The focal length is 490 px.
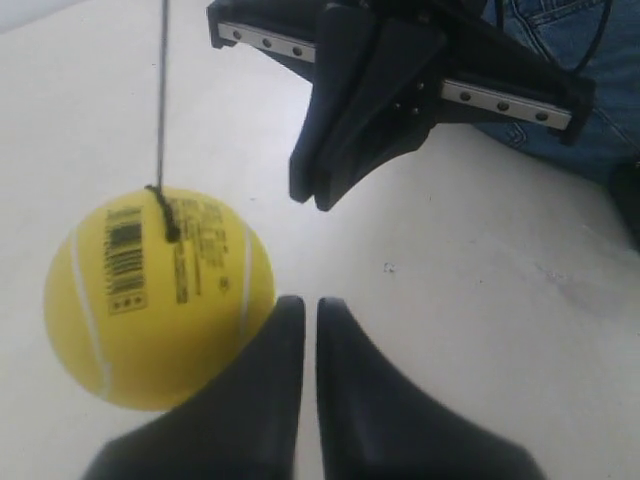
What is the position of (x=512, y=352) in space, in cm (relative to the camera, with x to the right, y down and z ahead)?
(12.3, 8.5, 31.5)

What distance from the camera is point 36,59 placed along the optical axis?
0.540 m

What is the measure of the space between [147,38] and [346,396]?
65.3 centimetres

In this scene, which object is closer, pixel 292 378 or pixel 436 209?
pixel 292 378

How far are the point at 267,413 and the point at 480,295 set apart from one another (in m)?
0.311

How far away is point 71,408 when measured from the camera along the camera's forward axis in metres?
0.244

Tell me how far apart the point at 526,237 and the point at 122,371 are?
1.221ft

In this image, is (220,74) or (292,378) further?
(220,74)

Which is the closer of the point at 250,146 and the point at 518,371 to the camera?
the point at 518,371

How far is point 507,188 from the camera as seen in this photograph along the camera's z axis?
1.538ft

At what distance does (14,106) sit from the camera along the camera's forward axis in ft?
1.504

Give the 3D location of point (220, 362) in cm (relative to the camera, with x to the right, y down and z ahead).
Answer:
(-2.3, 3.5, 11.9)

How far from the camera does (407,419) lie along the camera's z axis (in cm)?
6.5

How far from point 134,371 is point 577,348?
0.305 meters

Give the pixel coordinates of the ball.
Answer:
(150,299)

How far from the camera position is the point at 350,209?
16.07 inches

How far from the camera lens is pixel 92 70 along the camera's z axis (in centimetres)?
53.8

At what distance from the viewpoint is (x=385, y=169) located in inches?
18.31
